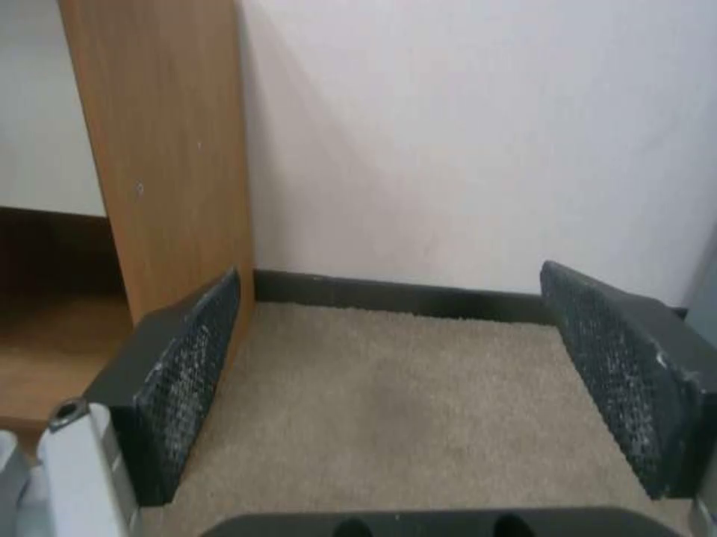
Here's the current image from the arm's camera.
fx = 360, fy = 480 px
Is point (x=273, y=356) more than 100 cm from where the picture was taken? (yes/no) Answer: no
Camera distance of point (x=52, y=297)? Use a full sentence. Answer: Point (x=52, y=297) sits 59.6 cm from the camera.
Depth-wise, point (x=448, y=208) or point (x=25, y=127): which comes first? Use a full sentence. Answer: In this photo, of point (x=448, y=208) and point (x=25, y=127), the one closer to the camera is point (x=25, y=127).
